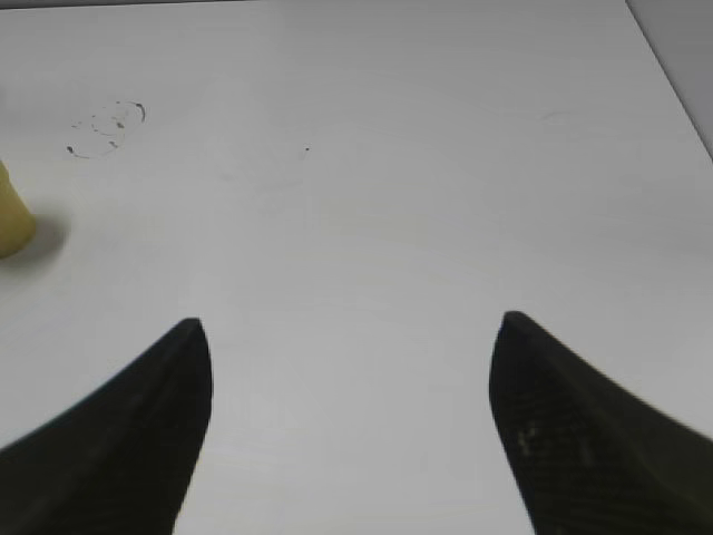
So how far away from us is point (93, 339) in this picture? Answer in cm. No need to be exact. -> 38 centimetres
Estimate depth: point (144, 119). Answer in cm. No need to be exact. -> 51 centimetres
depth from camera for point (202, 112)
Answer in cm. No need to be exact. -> 51 centimetres
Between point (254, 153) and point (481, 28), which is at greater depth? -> point (481, 28)
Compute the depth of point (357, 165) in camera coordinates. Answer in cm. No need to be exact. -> 46 centimetres
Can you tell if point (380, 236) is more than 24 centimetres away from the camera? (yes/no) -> yes
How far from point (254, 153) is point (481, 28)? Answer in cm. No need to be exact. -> 28 centimetres
